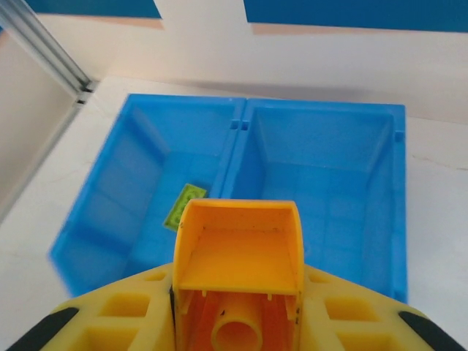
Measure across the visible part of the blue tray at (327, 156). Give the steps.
Actual size ≈ 30.4 cm
Edges: (80, 194), (404, 200)
Apparent size = sqrt((404 - 80)^2 + (200 - 194)^2) = 324 px
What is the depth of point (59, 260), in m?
0.272
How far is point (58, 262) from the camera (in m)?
0.271
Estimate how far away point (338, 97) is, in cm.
39.7
